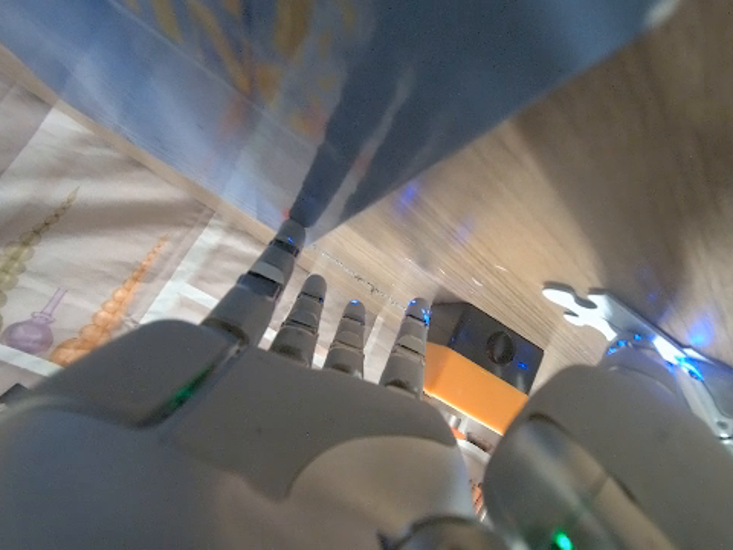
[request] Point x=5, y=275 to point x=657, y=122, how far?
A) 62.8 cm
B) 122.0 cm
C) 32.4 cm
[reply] A)
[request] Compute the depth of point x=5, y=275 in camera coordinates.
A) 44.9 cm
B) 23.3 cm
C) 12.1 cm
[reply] A)
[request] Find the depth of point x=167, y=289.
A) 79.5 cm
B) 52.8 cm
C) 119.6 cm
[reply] B)
